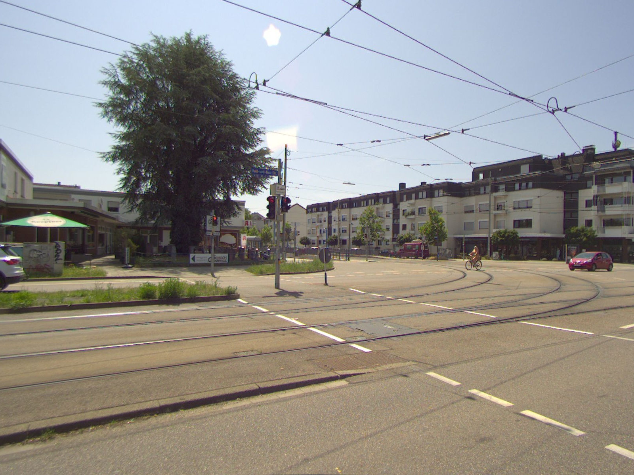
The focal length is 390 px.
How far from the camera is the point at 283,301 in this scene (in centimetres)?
1063

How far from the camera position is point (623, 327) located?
765 centimetres

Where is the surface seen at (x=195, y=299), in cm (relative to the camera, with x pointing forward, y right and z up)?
(1049, -329, -162)

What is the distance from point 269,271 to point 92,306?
14.4 metres

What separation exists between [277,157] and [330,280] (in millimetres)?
20580

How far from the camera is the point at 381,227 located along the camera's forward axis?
2854 inches

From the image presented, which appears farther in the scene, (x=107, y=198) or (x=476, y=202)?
(x=476, y=202)

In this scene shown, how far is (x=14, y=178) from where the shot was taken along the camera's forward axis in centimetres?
2706

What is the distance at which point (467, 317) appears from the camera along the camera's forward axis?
869 centimetres

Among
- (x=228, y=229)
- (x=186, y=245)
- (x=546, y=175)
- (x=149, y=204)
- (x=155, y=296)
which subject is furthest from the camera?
(x=546, y=175)

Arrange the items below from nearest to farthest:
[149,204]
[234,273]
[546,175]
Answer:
1. [234,273]
2. [149,204]
3. [546,175]

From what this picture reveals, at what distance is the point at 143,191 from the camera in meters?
33.4

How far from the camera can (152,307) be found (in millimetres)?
9215

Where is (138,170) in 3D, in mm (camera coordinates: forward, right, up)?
(31284, -14317, 5168)

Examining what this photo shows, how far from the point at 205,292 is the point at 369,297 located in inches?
188

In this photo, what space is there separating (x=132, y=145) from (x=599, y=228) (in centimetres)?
5810

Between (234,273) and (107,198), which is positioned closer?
(234,273)

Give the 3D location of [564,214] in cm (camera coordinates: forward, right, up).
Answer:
(5911, 3743, 330)

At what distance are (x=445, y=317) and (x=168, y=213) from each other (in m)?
28.2

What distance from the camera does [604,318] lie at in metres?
8.83

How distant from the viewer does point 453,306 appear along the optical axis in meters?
10.1

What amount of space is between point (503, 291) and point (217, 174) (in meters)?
24.3

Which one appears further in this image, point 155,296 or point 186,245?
point 186,245
